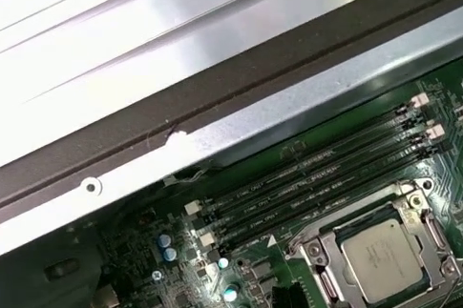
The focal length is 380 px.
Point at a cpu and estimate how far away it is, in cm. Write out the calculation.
Pixel: (385, 257)
Endpoints: (367, 228), (399, 292)
Size in pixels = √((399 - 367)² + (292 - 228)²) = 72 px
Real size ≈ 4.3 cm
Distance = focal length · real size / size in pixels = 380 · 4.3 / 72 = 22.7 cm
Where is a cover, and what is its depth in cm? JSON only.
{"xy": [332, 262], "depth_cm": 22.7}
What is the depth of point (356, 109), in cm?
23.6
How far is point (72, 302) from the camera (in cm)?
16.3
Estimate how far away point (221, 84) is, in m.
0.087
